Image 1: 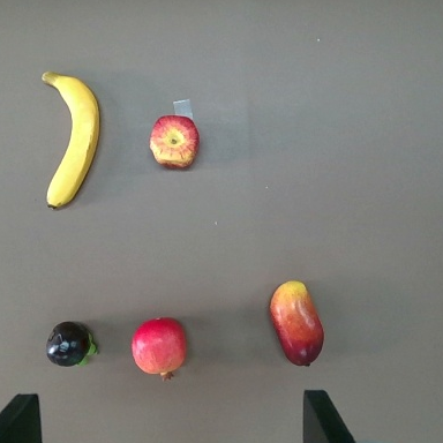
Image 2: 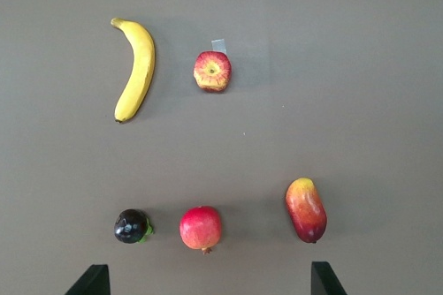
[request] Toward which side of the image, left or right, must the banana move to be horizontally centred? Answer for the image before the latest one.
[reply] right
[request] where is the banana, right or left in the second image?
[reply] left
